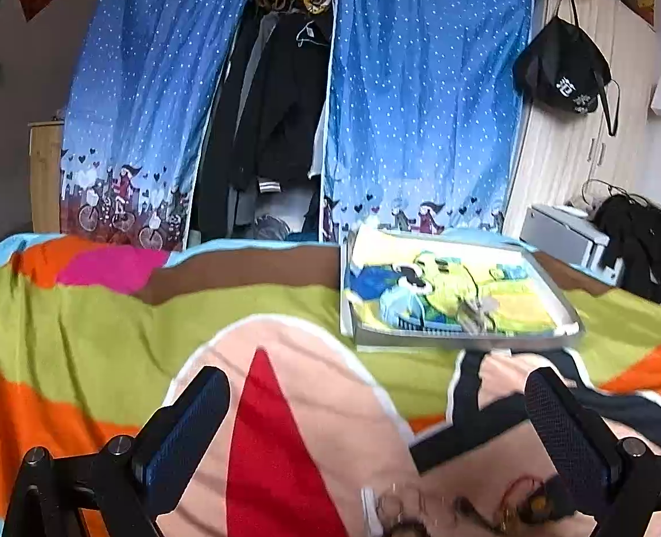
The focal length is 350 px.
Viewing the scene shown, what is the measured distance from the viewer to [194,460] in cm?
8.2

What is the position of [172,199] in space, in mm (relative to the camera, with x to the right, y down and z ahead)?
(-516, -219, 1043)

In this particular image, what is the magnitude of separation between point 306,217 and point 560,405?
4.528ft

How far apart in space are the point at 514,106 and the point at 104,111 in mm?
1414

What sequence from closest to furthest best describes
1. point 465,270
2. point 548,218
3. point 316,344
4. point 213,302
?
point 316,344, point 213,302, point 465,270, point 548,218

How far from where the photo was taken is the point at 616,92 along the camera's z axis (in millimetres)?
939

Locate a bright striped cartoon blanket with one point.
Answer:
[28,351]

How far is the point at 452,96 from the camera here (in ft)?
3.228

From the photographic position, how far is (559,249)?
37.20 inches

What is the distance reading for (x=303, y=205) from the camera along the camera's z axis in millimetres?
1398

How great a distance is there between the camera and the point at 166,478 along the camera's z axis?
67 mm

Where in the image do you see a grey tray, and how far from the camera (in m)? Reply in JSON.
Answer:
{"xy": [544, 337], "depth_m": 0.396}

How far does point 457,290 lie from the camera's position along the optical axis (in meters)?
0.523

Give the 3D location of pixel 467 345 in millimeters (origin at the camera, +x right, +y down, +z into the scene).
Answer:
(167, 96, 404)

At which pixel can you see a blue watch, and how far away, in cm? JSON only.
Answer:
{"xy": [401, 310], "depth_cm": 41.7}

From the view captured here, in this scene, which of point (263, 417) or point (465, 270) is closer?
point (263, 417)

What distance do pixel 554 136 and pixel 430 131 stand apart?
51.2 cm

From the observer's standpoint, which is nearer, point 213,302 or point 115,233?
point 213,302

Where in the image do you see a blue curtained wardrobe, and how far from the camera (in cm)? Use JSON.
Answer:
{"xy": [418, 82], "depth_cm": 97.9}

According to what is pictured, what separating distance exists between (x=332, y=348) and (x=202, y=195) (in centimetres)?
87.3

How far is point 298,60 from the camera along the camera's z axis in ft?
3.198

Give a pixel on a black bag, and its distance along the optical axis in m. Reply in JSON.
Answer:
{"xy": [564, 72], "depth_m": 0.799}
